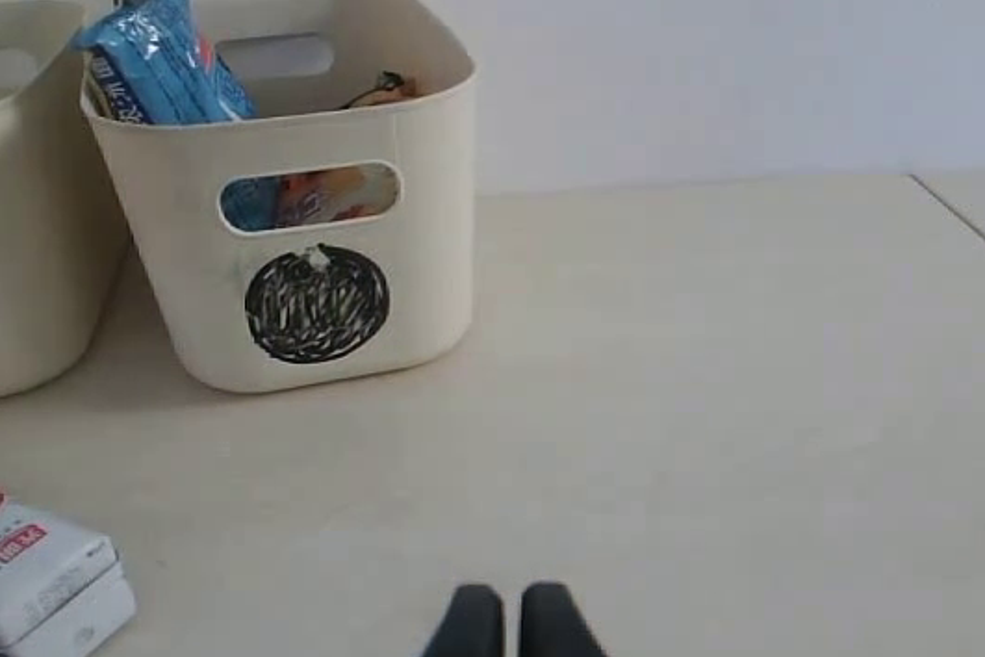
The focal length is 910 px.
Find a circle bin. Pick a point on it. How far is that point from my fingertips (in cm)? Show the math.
Where the fingertips would meet: pixel (519, 645), depth: about 12.0 cm
Circle bin: pixel (375, 288), depth: about 44.2 cm
Ahead = object depth - fingertip depth = 44.2 - 12.0 = 32.2 cm
Right of the fingertips: about -7.1 cm
Down from the fingertips: about -8.7 cm
Distance = sqrt(ahead^2 + right^2 + down^2) = sqrt(32.2^2 + (-7.1)^2 + (-8.7)^2) = 34.1 cm
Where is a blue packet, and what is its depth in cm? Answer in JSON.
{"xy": [158, 71], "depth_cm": 41.9}
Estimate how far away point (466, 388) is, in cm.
47.1
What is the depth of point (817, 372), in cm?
47.7
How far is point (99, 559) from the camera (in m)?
0.323
